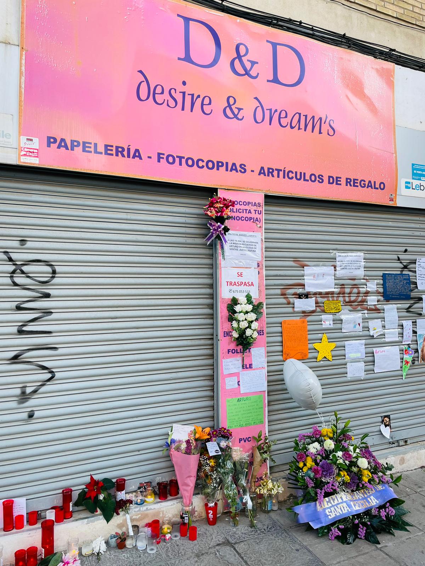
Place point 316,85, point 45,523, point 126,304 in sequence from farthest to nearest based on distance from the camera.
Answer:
point 316,85
point 126,304
point 45,523

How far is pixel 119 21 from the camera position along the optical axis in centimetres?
388

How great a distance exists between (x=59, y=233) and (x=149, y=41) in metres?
2.09

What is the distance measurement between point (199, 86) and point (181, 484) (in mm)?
4002

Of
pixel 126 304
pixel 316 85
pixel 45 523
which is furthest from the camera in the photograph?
pixel 316 85

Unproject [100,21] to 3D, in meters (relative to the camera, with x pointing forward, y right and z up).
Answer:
(3.79, -1.04, 2.42)

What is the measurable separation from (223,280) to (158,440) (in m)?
1.77

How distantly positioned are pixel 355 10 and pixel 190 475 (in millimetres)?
6067

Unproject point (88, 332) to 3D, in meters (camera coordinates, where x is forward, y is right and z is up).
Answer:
(3.87, -1.17, -0.47)

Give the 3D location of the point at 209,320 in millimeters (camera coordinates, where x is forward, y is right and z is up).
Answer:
(4438, -33, -405)

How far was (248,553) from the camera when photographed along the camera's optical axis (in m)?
3.61

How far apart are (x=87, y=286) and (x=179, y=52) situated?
2554mm

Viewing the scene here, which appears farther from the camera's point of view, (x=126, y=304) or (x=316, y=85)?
(x=316, y=85)

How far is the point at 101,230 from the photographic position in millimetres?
3949

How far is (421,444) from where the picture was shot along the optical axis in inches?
223

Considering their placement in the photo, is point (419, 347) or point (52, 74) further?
point (419, 347)

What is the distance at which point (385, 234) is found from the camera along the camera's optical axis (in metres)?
5.60

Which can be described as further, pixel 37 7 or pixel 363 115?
pixel 363 115

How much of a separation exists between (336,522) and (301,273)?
8.60ft

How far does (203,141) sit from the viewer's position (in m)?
4.28

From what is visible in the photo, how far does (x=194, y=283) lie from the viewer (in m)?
4.38

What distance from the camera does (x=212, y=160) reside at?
14.1 ft

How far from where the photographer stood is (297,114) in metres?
4.85
